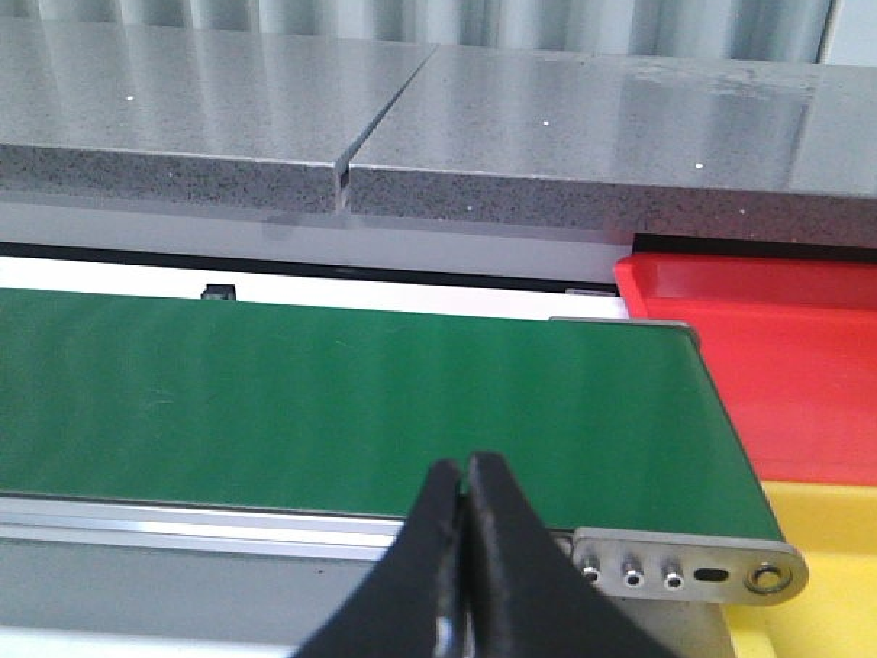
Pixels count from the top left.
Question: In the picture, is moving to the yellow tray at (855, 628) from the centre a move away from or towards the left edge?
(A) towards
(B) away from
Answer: B

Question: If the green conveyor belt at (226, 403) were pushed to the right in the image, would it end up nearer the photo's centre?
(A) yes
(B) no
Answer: A

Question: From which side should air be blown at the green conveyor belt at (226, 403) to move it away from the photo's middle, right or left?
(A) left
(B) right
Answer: B

